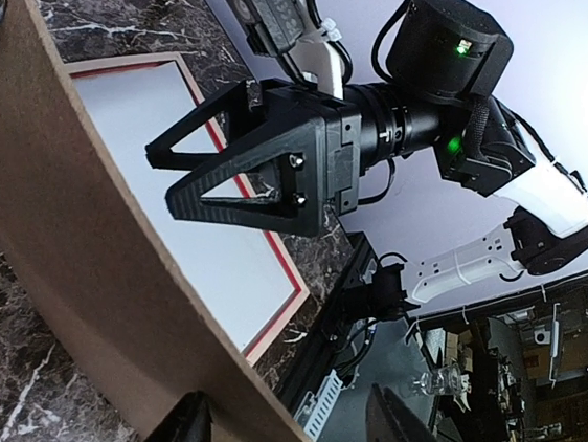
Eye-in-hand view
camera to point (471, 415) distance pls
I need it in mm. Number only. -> 3005
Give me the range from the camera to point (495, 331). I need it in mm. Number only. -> 3566
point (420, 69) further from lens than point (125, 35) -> No.
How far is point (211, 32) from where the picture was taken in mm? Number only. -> 615
